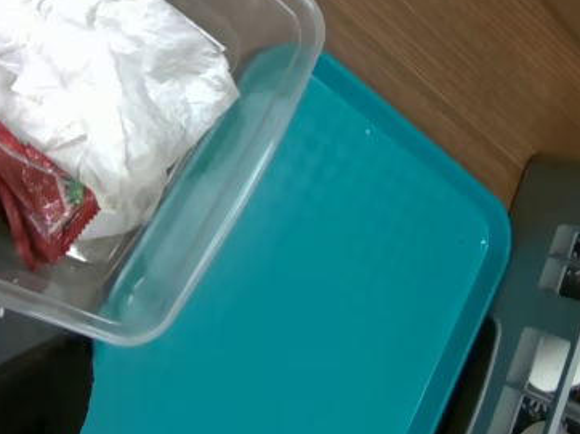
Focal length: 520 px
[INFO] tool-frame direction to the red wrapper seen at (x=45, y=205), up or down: down
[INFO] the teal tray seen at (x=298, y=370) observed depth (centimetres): 39
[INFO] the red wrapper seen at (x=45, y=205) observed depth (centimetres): 26
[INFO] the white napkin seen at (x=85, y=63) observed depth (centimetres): 27
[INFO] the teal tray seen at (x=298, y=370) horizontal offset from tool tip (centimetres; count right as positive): -3
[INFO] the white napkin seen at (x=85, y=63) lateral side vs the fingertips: left
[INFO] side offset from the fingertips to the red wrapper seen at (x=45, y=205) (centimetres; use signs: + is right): -15
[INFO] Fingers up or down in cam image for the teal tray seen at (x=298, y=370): down
